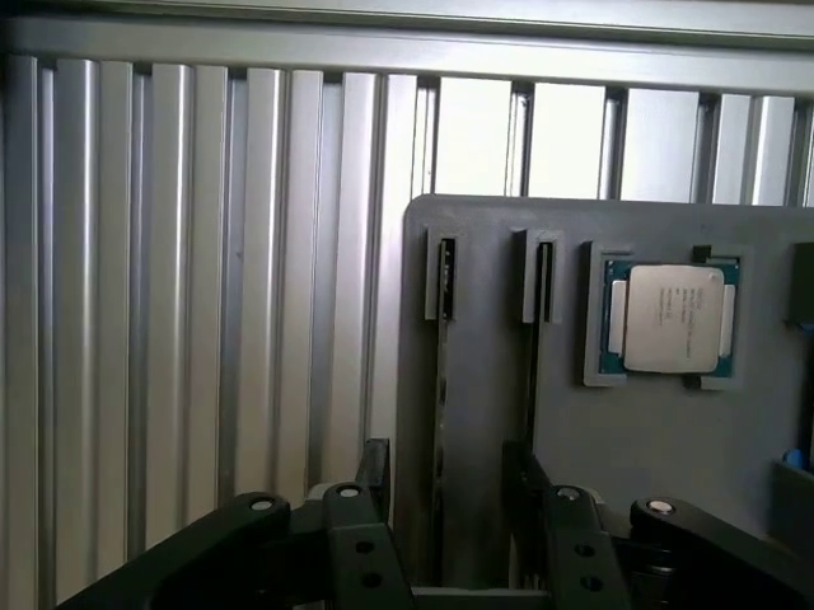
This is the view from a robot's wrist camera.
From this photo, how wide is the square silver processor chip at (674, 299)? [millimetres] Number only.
37
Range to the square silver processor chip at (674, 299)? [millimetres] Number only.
193
